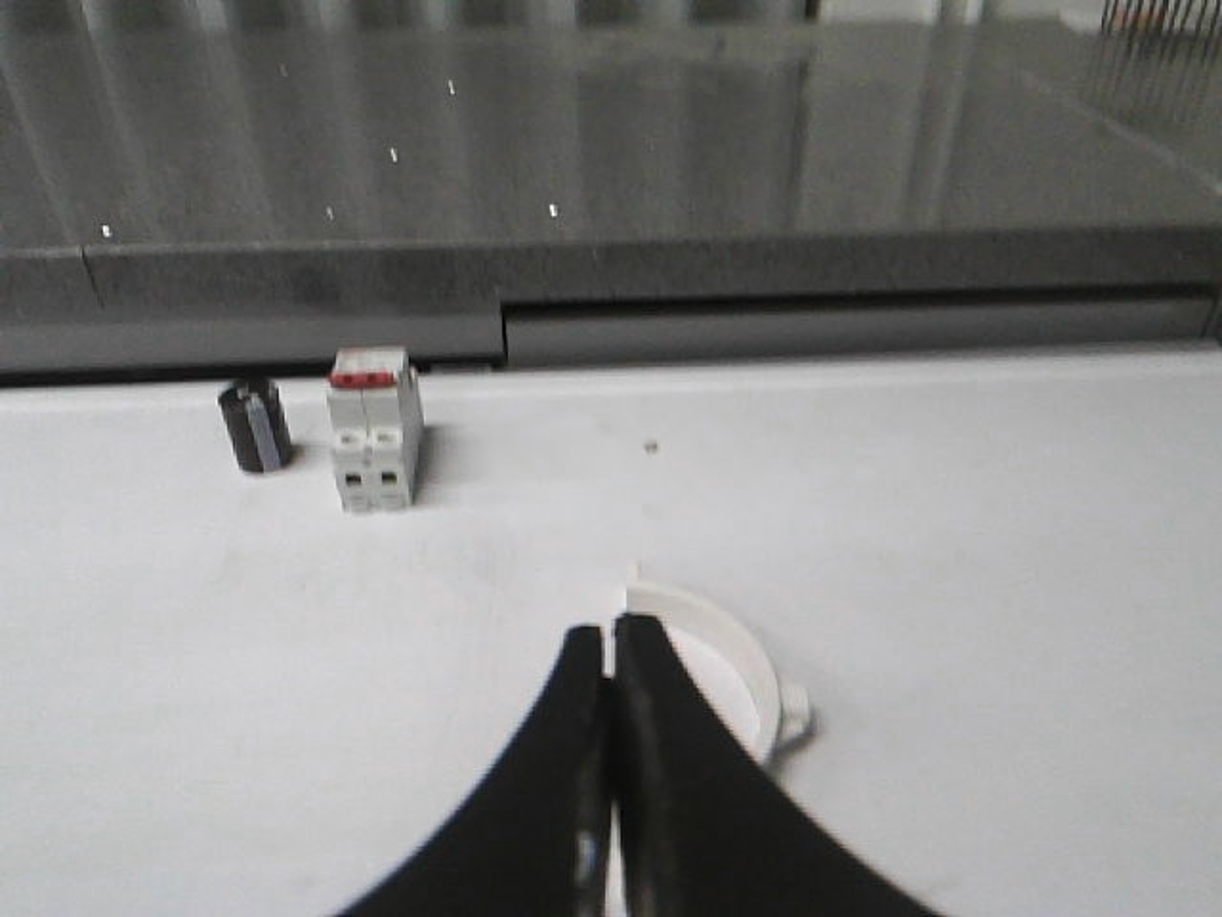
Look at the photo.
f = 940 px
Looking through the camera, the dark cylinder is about 49.2 centimeters away.
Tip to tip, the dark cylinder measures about 4.9 centimeters.
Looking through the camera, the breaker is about 46.6 centimeters away.
